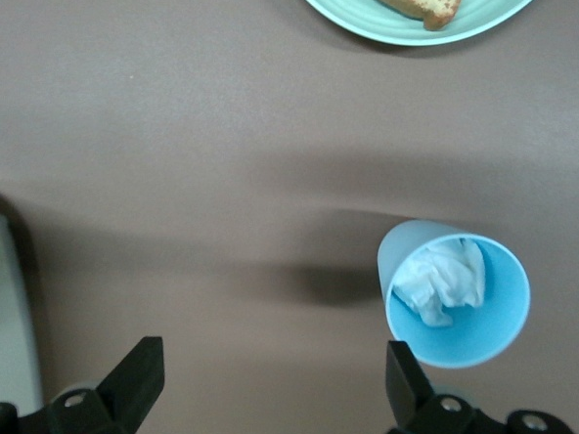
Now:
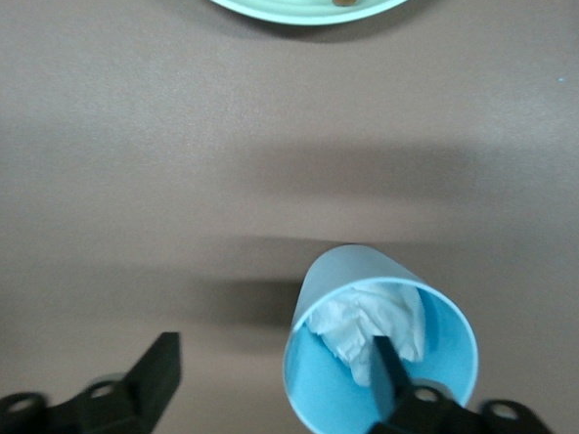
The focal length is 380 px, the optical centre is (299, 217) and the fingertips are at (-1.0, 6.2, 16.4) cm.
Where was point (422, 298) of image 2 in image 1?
[484, 258]
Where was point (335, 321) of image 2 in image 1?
[412, 274]
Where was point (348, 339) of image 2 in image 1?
[421, 290]
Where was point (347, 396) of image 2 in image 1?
[421, 332]
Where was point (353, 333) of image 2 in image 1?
[425, 285]
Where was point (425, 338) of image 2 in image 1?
[484, 290]
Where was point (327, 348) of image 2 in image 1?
[399, 298]
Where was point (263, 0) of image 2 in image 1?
[367, 22]
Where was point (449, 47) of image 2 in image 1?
[510, 66]
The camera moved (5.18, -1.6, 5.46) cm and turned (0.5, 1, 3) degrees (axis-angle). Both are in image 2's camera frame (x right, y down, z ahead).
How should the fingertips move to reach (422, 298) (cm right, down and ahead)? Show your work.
Match in image 1: (484, 258)
Lens distortion: small
Corrected for the turn = (484, 258) rotated by (-0.5, -1, -3) degrees = (478, 252)
Disparity in x = 478 - 422 = 56 px
Pixels from centre = 478 - 299 = 179 px
Depth = (focal length * move right - pixels from centre * move ahead) / disparity = (380 * 5.18 - 179 * 5.46) / 56 = (1968.4 - 977.34) / 56 = 991.06 / 56 = 17.7 cm
Right of the camera = (x - centre x) * depth / focal length = (422 - 299) * 17.7 / 380 = 5.7 cm
Down from the camera = (y - centre y) * depth / focal length = (298 - 217) * 17.7 / 380 = 3.8 cm
From the fingertips = (right, down, depth) - fingertips = (5.7, 3.8, 17.7) - (-1.0, 6.2, 16.4) = (6.7, -2.4, 1.3) cm
If I closed now, would that point be between the fingertips? no
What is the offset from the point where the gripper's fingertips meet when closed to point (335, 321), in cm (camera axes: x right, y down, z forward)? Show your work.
Match in image 1: (412, 274)
Lens distortion: small
Corrected for the turn = (412, 274) rotated by (-0.5, -1, -3) degrees = (408, 271)
Disparity in x = 408 - 335 = 73 px
Pixels from centre = 408 - 299 = 109 px
Depth = (focal length * move right - pixels from centre * move ahead) / disparity = (380 * 5.18 - 109 * 5.46) / 73 = (1968.4 - 595.14) / 73 = 1373.26 / 73 = 18.8 cm
Right of the camera = (x - centre x) * depth / focal length = (335 - 299) * 18.8 / 380 = 1.8 cm
Down from the camera = (y - centre y) * depth / focal length = (321 - 217) * 18.8 / 380 = 5.1 cm
From the fingertips = (right, down, depth) - fingertips = (1.8, 5.1, 18.8) - (-1.0, 6.2, 16.4) = (2.8, -1.1, 2.4) cm
If I closed now, would that point be between the fingertips? no
